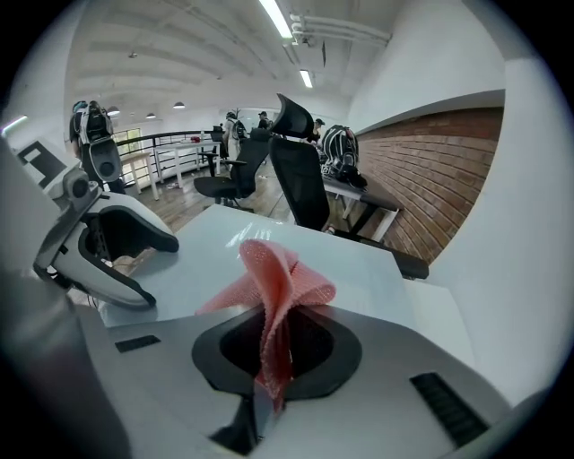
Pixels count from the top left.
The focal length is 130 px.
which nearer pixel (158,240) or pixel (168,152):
Pixel (158,240).
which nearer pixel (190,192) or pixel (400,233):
Pixel (400,233).
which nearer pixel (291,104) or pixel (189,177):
Pixel (291,104).
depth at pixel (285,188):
490 mm.
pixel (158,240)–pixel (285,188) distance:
432 mm.
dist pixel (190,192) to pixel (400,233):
2916 mm.
